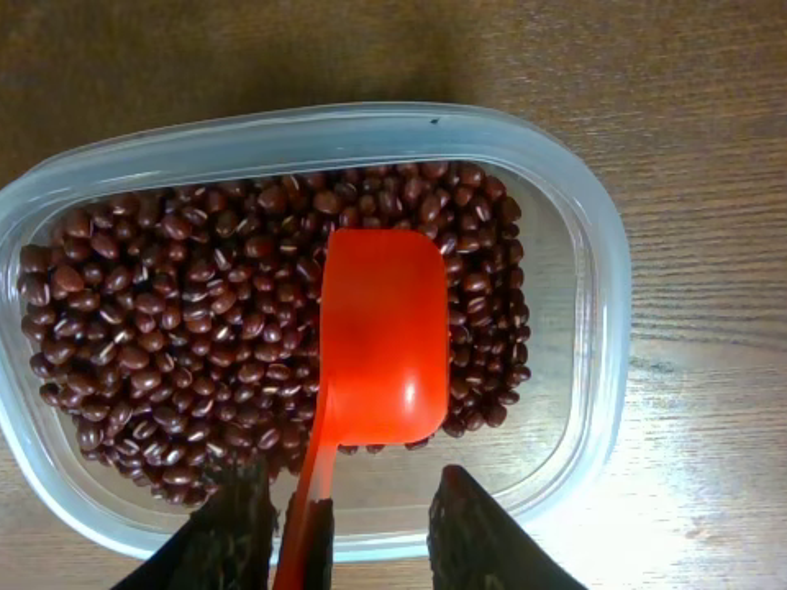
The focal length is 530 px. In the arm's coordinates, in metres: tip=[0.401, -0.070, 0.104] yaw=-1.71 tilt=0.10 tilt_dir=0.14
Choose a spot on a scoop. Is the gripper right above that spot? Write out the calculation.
Scoop: at (382, 320)
Spot straight below the gripper: (361, 398)
Offset right in the picture ≈ 0.005 m
Offset up in the picture ≈ 0.018 m
Picture right, in the arm's axes = (cos(yaw), sin(yaw)) = (cos(-1.71), sin(-1.71)) = (-0.139, -0.990)
Picture up, in the arm's axes = (-sin(yaw), cos(yaw)) = (0.990, -0.139)
Move = offset right · picture right + offset up · picture up = 0.005 · (-0.139, -0.990) + 0.018 · (0.990, -0.139) = (0.017, -0.007) m
New position = tip + move = (0.401, -0.070) + (0.017, -0.007) = (0.418, -0.077) m
Length of the move = √(0.017² + (-0.007)²) = 0.018 m
Lined up (within 0.02 m)? 0.018 < 0.02, so yes
